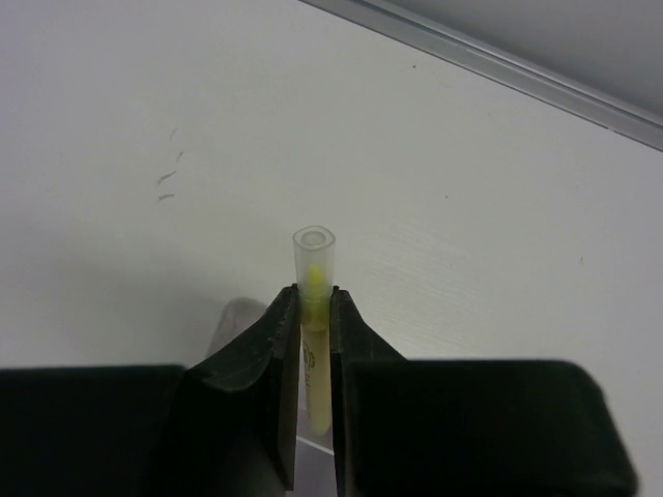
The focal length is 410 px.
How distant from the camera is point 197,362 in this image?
11.72 inches

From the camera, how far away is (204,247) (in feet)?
1.049

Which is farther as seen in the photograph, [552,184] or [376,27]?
[376,27]

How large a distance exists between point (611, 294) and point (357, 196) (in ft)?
0.793

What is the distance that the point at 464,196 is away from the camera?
36.2 cm

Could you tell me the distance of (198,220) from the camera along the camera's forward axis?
0.325m

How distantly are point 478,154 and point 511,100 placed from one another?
73 mm

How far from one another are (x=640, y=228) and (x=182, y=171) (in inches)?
16.46

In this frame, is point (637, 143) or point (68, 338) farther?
point (637, 143)

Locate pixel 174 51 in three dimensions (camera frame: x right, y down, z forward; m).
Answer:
(-0.144, -0.177, 0.360)

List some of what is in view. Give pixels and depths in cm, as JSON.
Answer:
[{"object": "yellow highlighter", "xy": [313, 254], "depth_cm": 14.1}]

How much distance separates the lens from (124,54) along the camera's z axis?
0.353 meters

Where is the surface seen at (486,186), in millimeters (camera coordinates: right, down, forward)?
(137, -56, 368)

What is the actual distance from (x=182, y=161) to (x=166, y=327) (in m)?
0.136

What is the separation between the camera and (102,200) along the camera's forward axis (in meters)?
0.318

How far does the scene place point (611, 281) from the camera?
1.182 feet

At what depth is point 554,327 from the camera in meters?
0.342

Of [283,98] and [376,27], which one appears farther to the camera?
[376,27]
